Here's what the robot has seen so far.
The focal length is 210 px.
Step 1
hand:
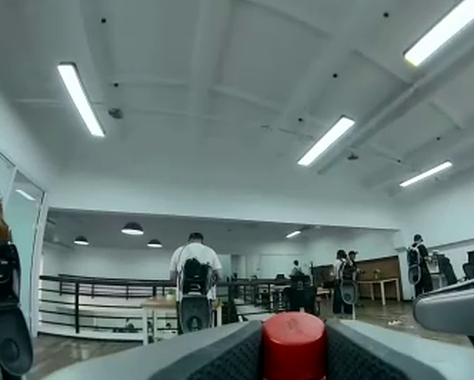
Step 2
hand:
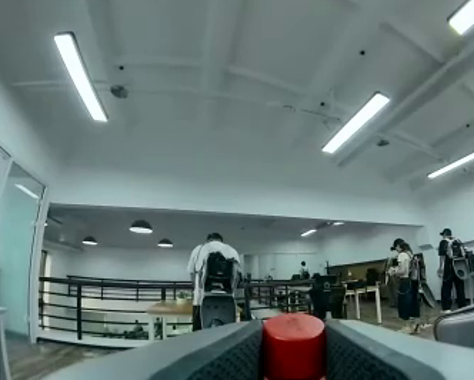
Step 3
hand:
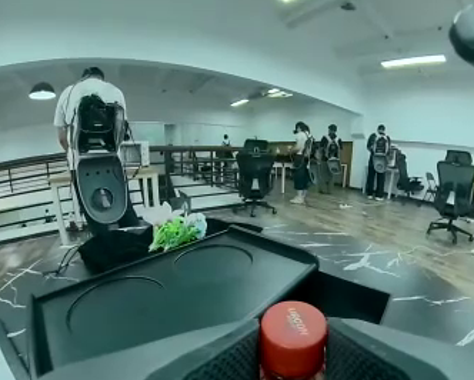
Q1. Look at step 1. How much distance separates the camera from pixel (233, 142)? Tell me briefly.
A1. Along the camera's viewing axis, pixel (233, 142) is 4.46m out.

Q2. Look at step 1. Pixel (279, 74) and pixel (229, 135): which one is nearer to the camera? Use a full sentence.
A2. Of pixel (279, 74) and pixel (229, 135), the lower depth value goes to pixel (279, 74).

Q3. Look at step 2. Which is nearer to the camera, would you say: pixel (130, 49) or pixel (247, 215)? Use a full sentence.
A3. Between pixel (130, 49) and pixel (247, 215), the one more in the foreground is pixel (130, 49).

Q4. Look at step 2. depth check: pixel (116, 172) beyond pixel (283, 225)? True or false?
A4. False

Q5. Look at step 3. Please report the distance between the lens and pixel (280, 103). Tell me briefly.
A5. The picture puts pixel (280, 103) at a depth of 5.42m.

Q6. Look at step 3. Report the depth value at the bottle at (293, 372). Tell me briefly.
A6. The camera is separated from the bottle at (293, 372) by 0.06m.

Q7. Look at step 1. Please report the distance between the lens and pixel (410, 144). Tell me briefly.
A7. Pixel (410, 144) sits 3.49m from the camera.

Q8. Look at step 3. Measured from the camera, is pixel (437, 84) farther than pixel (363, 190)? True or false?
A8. False

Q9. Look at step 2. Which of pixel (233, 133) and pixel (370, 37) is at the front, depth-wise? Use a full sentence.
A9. In the comparison between pixel (233, 133) and pixel (370, 37), the closer to the camera is pixel (370, 37).

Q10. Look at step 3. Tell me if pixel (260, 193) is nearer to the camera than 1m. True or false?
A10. False

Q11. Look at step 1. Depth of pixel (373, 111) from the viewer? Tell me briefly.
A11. Pixel (373, 111) has a depth from the camera of 3.09m.

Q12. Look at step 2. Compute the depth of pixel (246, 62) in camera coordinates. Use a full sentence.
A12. Seen from the camera, pixel (246, 62) lies at a depth of 2.75m.

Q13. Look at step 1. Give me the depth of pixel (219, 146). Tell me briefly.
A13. The camera sees pixel (219, 146) at a depth of 4.47m.

